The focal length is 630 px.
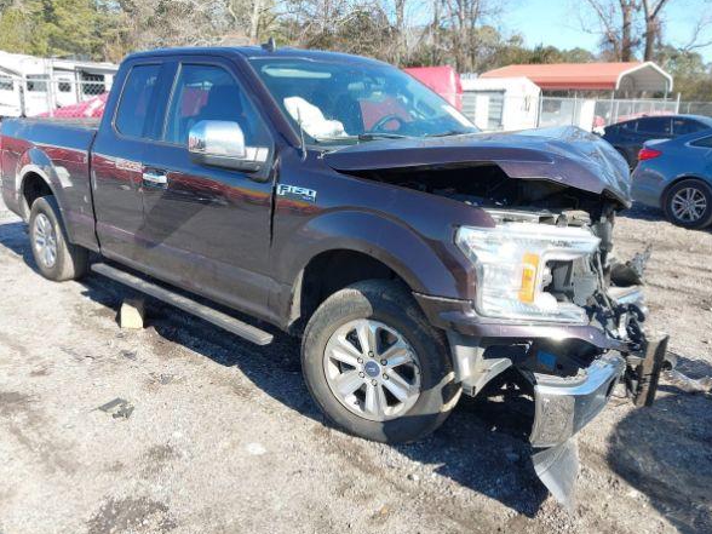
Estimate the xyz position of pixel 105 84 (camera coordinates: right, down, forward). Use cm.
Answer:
(-877, -642, 2201)

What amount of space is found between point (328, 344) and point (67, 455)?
1.43m

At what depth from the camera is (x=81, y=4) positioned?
5582cm

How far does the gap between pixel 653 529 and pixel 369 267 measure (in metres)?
1.79

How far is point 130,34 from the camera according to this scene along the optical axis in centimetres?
4408

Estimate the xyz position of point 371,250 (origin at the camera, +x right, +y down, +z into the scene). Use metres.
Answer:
(0.07, -0.08, 3.00)

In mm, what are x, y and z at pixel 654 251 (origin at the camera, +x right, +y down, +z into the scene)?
(3585, -189, 7628)

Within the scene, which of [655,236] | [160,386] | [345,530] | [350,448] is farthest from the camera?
[655,236]

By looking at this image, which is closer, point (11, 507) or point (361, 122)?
point (11, 507)

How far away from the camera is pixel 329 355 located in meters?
3.28

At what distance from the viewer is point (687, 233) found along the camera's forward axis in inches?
339

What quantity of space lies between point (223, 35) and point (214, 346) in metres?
29.0

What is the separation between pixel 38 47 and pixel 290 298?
59.1m

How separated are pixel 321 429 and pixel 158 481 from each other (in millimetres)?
898

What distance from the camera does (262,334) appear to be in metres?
3.58

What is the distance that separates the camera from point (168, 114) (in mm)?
4207

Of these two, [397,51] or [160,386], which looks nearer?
[160,386]

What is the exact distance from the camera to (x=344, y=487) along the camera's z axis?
2.98m

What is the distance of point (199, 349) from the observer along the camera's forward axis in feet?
14.7

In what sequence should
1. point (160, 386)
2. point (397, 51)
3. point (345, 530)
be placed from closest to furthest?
point (345, 530) < point (160, 386) < point (397, 51)

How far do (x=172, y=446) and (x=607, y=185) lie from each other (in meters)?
2.47

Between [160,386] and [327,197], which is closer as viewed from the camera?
[327,197]

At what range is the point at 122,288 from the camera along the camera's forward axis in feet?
19.0
